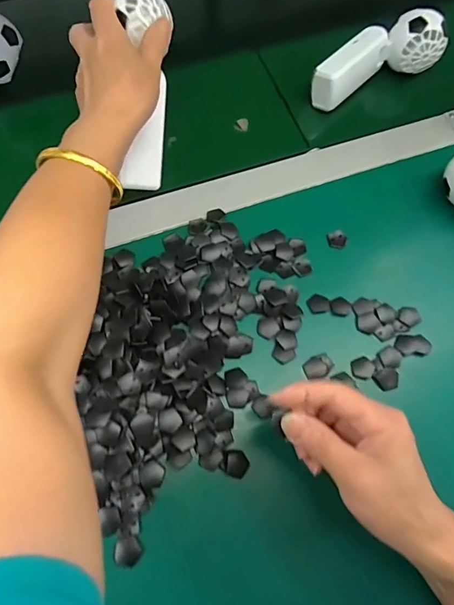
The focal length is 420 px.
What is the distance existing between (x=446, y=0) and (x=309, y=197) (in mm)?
471

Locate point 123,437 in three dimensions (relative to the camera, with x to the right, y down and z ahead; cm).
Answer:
(-7.8, 10.1, 31.7)

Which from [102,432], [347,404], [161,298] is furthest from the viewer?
[161,298]

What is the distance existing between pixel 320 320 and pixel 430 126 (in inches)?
10.48

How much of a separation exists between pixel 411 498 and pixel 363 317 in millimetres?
157

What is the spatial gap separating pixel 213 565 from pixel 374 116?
53.2cm

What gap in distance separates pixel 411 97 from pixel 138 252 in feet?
1.374

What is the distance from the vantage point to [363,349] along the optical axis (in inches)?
14.84

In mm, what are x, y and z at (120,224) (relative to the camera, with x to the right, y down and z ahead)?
(-160, -117, 615)

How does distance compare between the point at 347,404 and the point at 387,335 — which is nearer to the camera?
the point at 347,404

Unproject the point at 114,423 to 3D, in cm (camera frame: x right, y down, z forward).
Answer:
(-8.6, 9.2, 31.9)

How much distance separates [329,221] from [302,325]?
0.681 feet

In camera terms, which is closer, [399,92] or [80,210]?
[80,210]

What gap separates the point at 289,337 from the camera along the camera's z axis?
0.373 meters

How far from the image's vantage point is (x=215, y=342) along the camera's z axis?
1.181 ft

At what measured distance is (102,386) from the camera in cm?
32.7

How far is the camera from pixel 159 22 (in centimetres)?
33.1

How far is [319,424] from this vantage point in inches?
11.35

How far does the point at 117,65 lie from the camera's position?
0.973 ft

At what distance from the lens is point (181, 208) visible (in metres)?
0.614

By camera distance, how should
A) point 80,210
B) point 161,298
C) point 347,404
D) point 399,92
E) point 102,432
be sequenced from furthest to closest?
point 399,92
point 161,298
point 102,432
point 347,404
point 80,210

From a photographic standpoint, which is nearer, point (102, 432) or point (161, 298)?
point (102, 432)

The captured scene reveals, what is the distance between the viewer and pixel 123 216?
2.008 ft
